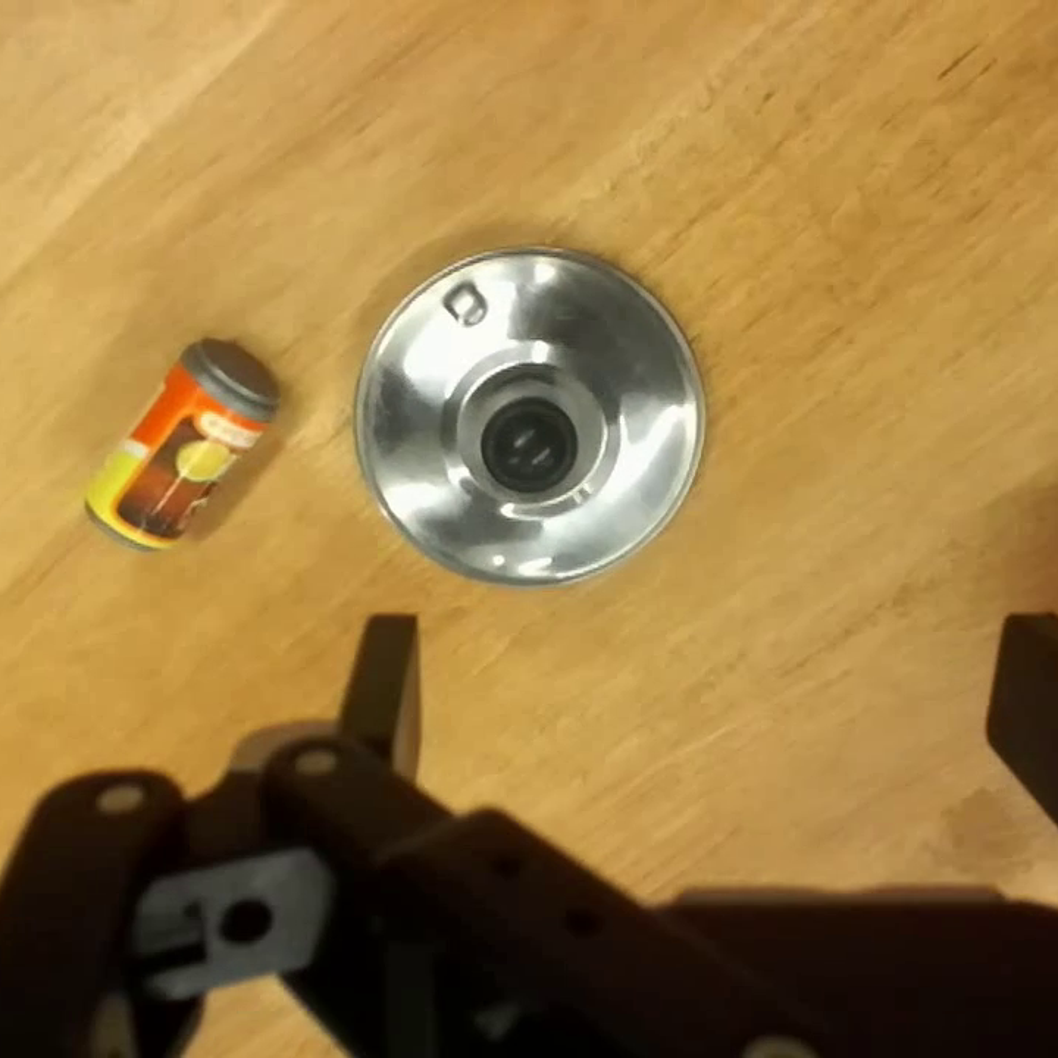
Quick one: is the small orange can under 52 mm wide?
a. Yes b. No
a.
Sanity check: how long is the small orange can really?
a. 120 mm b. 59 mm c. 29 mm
b.
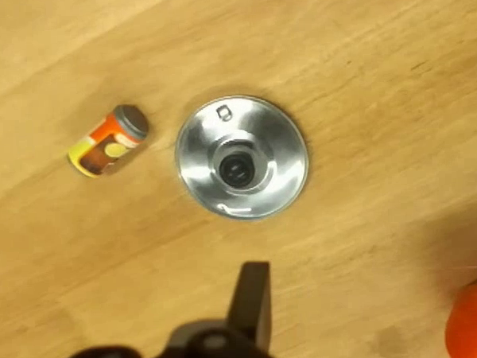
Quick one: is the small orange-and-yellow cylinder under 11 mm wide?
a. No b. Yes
a.
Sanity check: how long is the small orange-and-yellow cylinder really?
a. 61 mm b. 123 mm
a.
